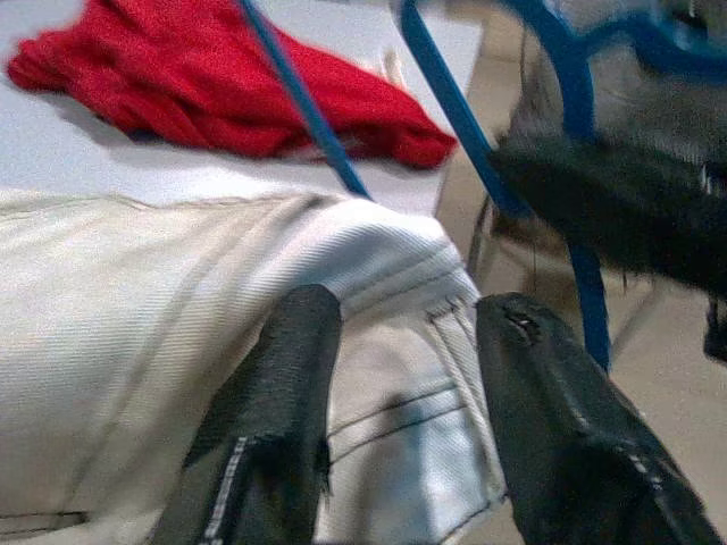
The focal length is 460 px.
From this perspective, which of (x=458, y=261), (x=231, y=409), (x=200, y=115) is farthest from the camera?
(x=200, y=115)

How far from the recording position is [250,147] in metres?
0.373

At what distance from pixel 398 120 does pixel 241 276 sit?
12.40 inches

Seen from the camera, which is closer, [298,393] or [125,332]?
[298,393]

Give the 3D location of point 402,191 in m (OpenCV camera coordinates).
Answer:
(0.028, -0.064, 0.367)

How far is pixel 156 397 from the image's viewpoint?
95 mm

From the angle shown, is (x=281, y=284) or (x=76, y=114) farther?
(x=76, y=114)

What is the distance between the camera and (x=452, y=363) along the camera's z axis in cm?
12.3

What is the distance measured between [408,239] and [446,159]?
0.999 feet

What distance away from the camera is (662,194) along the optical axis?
11.0cm

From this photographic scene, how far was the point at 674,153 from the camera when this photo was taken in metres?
0.113

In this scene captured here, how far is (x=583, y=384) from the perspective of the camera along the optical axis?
0.065 meters

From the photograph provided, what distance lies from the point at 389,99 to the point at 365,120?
0.035m

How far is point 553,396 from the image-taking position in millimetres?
65

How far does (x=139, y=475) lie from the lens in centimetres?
10.1

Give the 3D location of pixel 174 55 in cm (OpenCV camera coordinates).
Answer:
(-16.2, -18.2, 38.2)

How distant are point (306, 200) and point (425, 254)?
36 mm

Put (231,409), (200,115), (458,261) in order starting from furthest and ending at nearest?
(200,115), (458,261), (231,409)

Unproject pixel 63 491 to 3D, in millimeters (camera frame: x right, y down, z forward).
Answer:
(-68, 49, 101)

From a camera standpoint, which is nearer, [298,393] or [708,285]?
[298,393]

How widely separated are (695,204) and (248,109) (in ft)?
1.107

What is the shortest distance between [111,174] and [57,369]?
314mm

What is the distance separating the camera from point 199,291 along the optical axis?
0.327 feet
